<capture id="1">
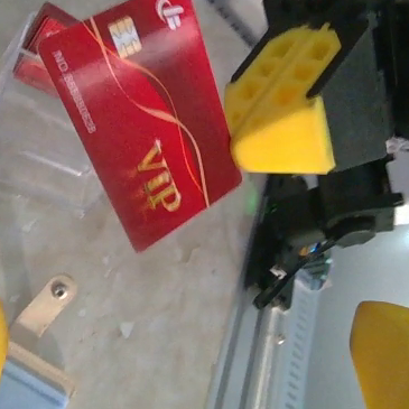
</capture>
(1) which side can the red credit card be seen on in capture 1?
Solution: Left.
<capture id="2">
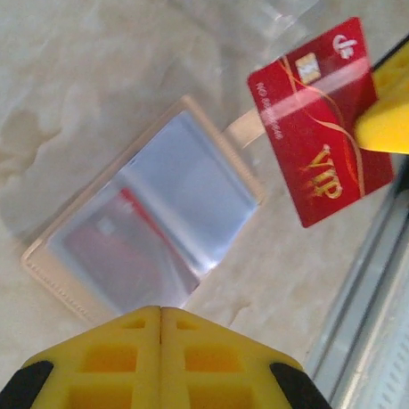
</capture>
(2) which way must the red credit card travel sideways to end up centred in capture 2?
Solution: Left.
